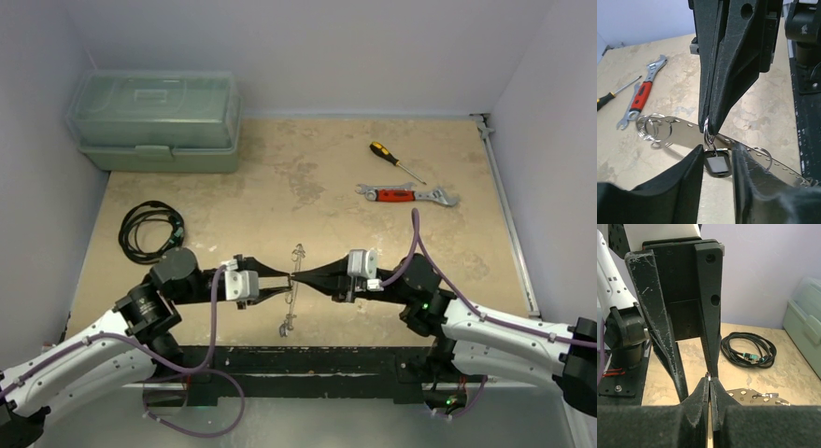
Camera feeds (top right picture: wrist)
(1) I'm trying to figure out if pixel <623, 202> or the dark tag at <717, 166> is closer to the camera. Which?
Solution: pixel <623, 202>
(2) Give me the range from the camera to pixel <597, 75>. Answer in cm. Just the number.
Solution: 76.4
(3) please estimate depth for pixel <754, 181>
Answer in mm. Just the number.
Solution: 84
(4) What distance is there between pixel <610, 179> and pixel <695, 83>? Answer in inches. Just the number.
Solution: 12.1
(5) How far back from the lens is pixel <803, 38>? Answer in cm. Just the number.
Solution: 37.0
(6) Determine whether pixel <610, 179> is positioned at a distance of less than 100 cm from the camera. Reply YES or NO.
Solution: YES.
